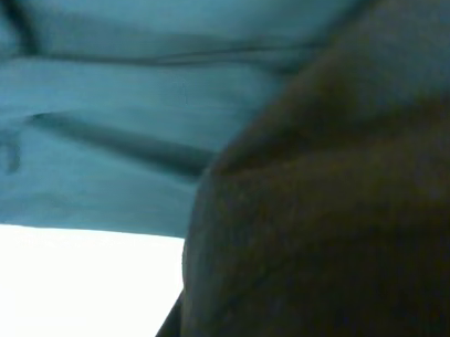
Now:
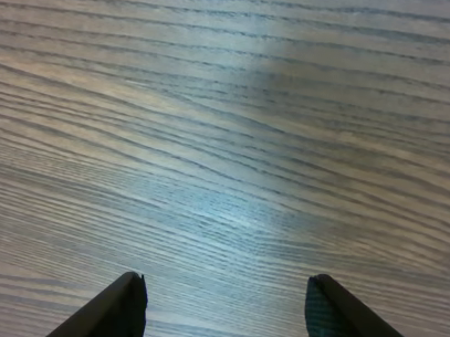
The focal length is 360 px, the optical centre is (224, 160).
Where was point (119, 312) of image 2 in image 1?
on the gripper
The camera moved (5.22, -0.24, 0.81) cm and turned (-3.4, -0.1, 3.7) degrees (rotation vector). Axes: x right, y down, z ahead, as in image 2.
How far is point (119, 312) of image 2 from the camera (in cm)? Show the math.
In image 1: it moves with the camera, so can't triangulate
Estimated depth ≈ 7.5 cm
